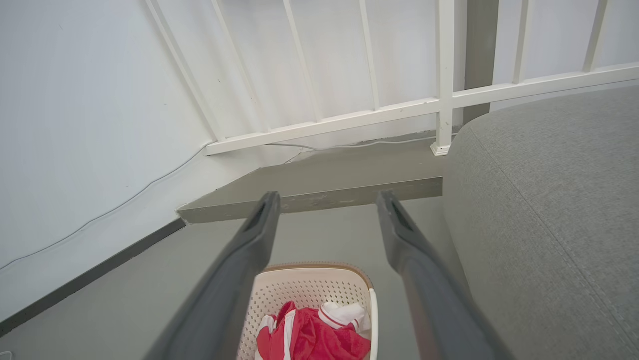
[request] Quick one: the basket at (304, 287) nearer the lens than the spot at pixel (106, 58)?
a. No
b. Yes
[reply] b
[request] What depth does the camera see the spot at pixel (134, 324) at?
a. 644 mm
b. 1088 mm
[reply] a
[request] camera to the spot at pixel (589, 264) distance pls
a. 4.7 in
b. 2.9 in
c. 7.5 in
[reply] c
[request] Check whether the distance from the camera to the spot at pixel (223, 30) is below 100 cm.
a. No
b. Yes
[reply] b
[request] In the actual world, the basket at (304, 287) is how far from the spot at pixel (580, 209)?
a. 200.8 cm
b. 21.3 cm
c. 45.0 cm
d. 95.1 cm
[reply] c
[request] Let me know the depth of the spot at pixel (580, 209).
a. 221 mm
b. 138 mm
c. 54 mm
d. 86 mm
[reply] a
